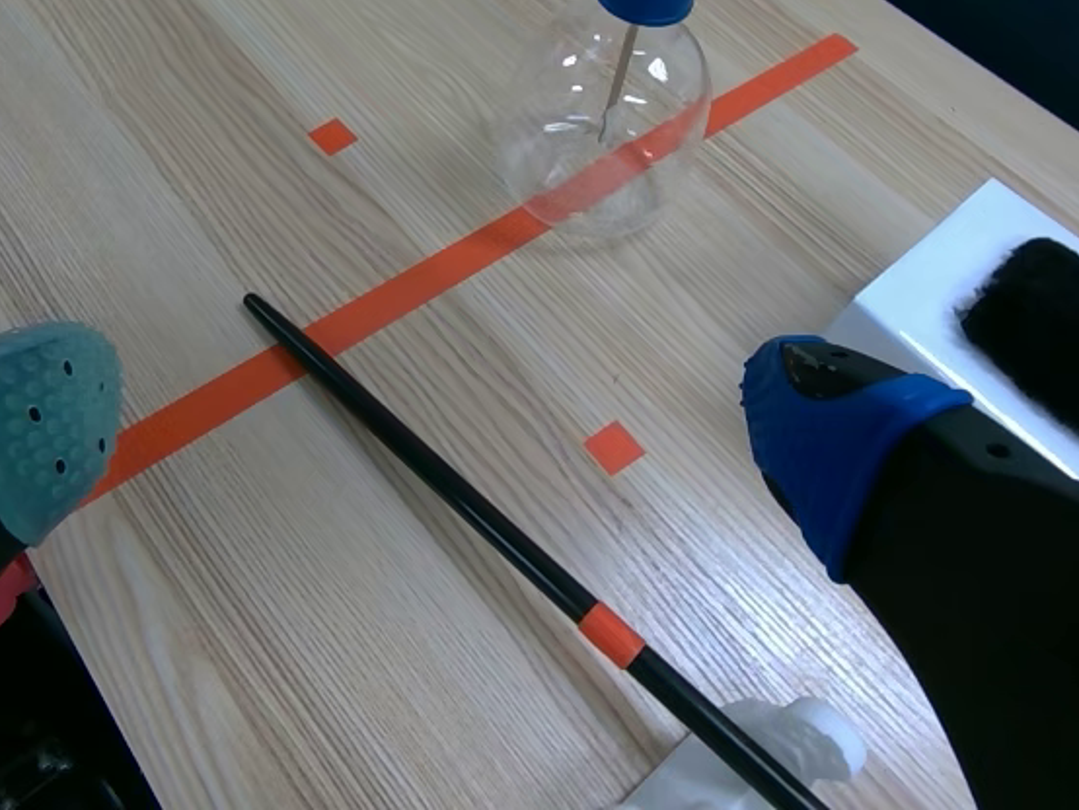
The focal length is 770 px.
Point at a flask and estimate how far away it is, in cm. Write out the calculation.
Position in the image: (608, 98)
Endpoints: (559, 12), (709, 87)
Size in pixels = sqrt((709 - 559)^2 + (87 - 12)^2) = 168 px
True size: about 7.3 cm
Distance from the camera = focal length * true size / size in pixels = 770 * 7.3 / 168 = 33.5 cm
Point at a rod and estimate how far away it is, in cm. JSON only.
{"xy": [542, 571], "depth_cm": 27.1}
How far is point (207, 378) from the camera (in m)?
0.319
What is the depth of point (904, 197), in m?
0.423
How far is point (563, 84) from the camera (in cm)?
32.5
